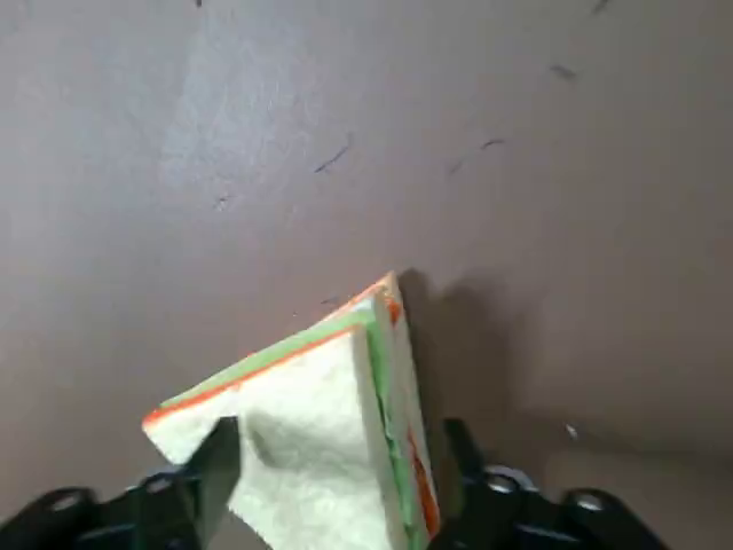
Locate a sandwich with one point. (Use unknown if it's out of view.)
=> column 308, row 447
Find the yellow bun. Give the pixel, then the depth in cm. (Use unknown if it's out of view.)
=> unknown
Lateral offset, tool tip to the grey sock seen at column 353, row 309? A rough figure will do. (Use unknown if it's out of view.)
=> unknown
